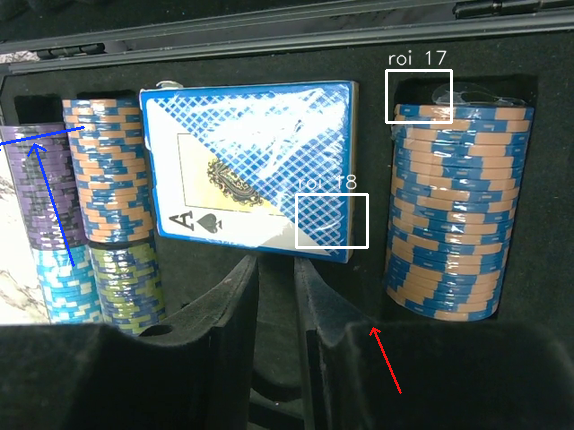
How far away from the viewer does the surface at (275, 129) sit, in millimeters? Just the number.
127

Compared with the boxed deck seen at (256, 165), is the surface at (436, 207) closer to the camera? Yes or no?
yes

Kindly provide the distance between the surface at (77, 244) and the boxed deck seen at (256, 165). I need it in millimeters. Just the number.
130

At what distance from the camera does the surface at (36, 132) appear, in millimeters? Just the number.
176

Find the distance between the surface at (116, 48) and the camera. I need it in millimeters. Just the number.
154

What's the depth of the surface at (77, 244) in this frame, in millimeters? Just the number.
198

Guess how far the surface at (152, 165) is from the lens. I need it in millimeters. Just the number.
154

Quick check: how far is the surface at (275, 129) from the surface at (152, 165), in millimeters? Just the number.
62

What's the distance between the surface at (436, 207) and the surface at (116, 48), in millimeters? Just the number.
149

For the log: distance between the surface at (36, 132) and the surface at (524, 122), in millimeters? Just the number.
210

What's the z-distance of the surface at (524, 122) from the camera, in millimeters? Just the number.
99

